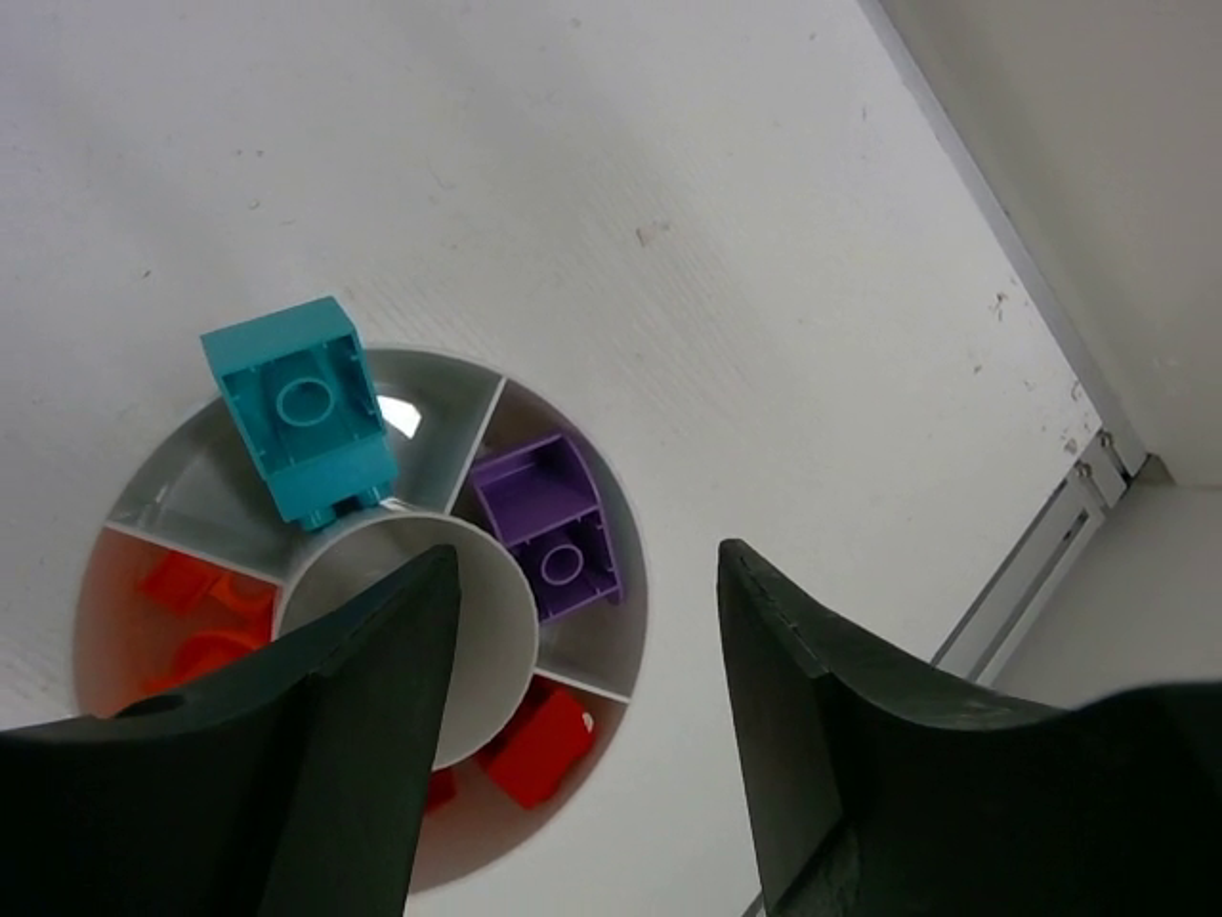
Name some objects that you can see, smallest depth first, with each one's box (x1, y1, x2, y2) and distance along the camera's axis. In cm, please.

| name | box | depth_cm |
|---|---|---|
| teal toy block | [200, 298, 397, 529] | 17.1 |
| round white divided container | [74, 348, 647, 894] | 19.6 |
| red toy block | [137, 550, 223, 615] | 20.3 |
| purple toy block | [472, 434, 622, 621] | 21.9 |
| red toy block | [477, 678, 596, 808] | 22.0 |

